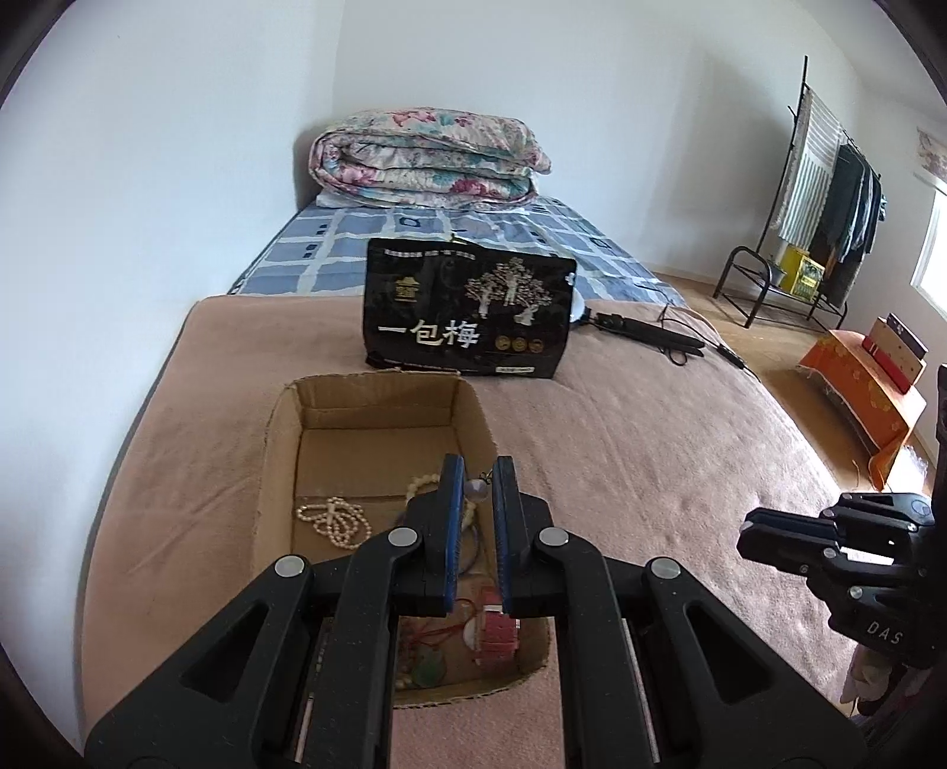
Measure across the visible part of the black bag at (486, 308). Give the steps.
Physical size ≈ 23.3 cm
Opposite edges: (364, 299), (570, 315)
Size in pixels = √((570 - 364)² + (315 - 299)²) = 207 px
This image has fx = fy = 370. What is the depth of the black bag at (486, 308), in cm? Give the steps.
Depth = focal length × physical size / size in pixels = 370 × 23.3 / 207 = 41.6 cm
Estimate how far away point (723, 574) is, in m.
0.254
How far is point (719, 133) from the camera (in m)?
1.344
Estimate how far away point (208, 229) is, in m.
0.446
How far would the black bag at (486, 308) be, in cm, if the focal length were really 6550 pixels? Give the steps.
Depth = focal length × physical size / size in pixels = 6550 × 23.3 / 207 = 737.3 cm
